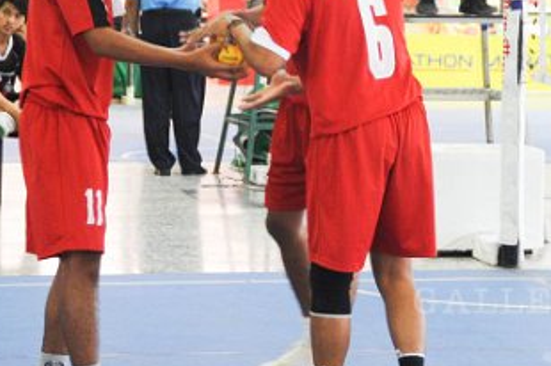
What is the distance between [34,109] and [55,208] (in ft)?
1.08

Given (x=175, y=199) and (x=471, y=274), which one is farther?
(x=175, y=199)

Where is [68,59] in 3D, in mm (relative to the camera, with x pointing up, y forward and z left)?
(385, 4933, 645)

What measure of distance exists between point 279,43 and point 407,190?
626 mm

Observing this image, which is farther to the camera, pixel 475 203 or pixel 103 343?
pixel 475 203

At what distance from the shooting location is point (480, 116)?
702 inches

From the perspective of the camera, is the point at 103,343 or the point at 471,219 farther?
the point at 471,219

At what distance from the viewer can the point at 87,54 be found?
16.3 feet

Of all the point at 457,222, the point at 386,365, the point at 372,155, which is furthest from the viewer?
the point at 457,222

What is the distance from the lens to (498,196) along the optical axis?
883 centimetres

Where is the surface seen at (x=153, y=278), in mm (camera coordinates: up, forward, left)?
(-469, 7895, 602)

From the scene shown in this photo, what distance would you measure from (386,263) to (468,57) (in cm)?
1465

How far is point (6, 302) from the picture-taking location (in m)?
7.21

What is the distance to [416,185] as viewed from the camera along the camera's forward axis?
4898 mm

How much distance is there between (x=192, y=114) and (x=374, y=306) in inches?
210

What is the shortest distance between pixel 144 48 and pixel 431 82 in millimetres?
13940

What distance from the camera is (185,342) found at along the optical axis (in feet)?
21.0

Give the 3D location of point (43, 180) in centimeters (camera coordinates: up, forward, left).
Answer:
(1, 496, 72)

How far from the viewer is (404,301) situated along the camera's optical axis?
194 inches

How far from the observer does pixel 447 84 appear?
62.0ft

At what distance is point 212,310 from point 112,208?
137 inches

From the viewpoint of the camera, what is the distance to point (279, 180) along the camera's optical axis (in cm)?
536

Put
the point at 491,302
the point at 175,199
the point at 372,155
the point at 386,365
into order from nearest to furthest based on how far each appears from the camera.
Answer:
the point at 372,155, the point at 386,365, the point at 491,302, the point at 175,199
